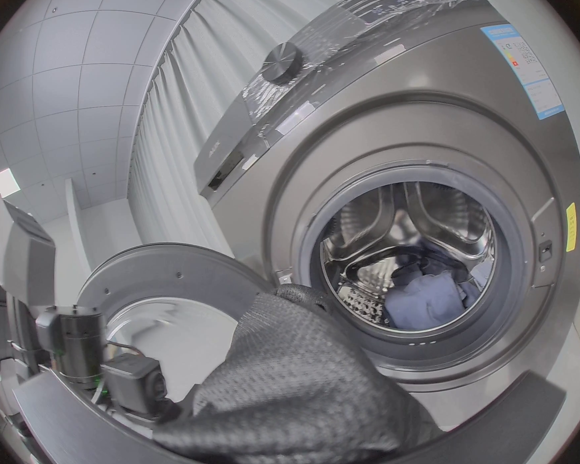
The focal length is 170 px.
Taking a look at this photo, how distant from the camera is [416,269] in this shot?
1.386ft

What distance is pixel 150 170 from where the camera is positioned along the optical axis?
1764mm

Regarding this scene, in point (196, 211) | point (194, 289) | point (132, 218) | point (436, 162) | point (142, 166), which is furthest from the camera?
point (132, 218)

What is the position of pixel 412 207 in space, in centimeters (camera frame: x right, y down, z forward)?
(31.0, -6.3, 38.3)

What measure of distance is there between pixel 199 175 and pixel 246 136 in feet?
0.544

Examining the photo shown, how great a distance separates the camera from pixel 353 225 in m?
0.507

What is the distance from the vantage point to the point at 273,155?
225 mm

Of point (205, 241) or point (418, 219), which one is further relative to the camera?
point (205, 241)

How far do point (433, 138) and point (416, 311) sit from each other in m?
0.337

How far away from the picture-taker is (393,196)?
1.325 feet

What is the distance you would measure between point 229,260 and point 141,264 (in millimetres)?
142

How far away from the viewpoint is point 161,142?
1410 millimetres

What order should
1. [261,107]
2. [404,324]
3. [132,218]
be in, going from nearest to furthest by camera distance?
[261,107]
[404,324]
[132,218]

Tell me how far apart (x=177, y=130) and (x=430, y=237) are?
178.9 centimetres

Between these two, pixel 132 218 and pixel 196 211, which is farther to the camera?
pixel 132 218

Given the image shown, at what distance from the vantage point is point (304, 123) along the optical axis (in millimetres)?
187

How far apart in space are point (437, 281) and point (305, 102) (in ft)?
1.312

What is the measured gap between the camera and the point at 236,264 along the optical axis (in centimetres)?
27.5

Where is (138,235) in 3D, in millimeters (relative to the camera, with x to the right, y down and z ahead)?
(-3270, 67, 2963)

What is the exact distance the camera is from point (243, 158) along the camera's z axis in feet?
0.834

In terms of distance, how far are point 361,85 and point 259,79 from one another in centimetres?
14.6

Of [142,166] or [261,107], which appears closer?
[261,107]

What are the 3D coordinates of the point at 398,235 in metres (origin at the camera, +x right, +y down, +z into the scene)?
(0.300, 0.010, 0.431)
